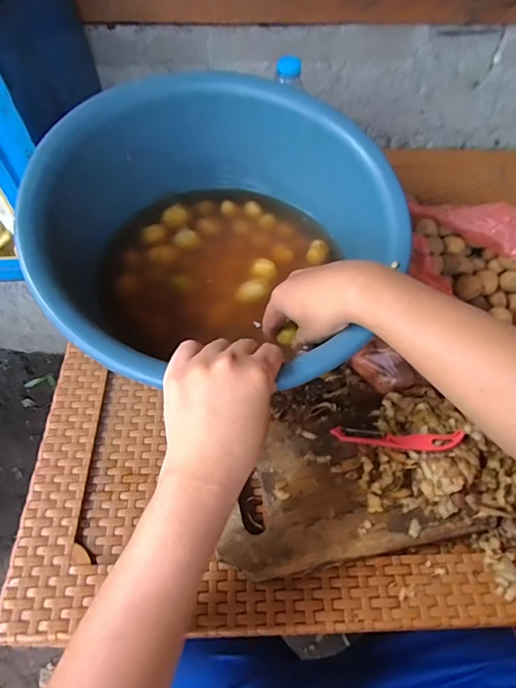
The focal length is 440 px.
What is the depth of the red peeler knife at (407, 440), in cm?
47.6
